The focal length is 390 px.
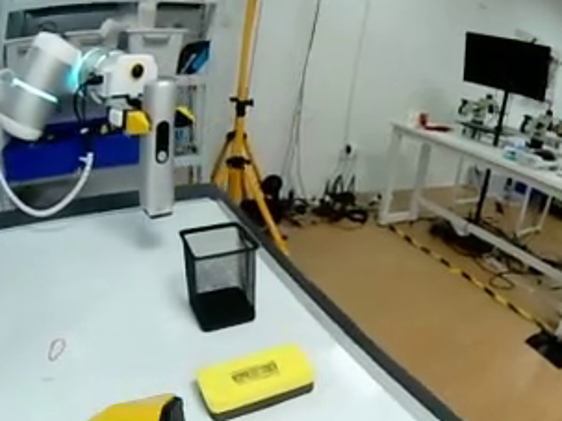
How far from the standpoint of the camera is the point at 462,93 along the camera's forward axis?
3333mm

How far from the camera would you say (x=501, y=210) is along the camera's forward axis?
3.173 metres

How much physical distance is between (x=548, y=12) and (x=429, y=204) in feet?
10.351

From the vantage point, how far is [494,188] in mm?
3528

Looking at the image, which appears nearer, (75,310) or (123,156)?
(75,310)

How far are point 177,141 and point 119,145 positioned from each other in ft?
1.319

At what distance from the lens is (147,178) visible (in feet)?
1.736

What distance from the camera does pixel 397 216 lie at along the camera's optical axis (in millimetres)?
2751

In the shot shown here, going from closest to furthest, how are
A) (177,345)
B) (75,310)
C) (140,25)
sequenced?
(177,345)
(75,310)
(140,25)

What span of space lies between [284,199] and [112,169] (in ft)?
4.414

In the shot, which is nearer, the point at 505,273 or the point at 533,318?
the point at 533,318

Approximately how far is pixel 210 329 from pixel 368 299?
1.540 metres

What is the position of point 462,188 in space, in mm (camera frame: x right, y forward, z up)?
(1838, 3683, 246)

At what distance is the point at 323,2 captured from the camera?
2537mm

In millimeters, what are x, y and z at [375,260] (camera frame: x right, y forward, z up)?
(552, 2239, -295)

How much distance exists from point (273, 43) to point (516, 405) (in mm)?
2514

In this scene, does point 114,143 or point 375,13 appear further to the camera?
point 375,13

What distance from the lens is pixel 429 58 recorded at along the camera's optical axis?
3048 mm

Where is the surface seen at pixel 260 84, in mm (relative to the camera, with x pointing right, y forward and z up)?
(-174, 2582, 846)

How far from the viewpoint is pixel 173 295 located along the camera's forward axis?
503 millimetres

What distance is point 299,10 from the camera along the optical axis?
2.496 metres

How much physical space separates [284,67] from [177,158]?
1.068 m

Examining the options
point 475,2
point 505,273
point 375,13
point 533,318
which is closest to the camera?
point 533,318
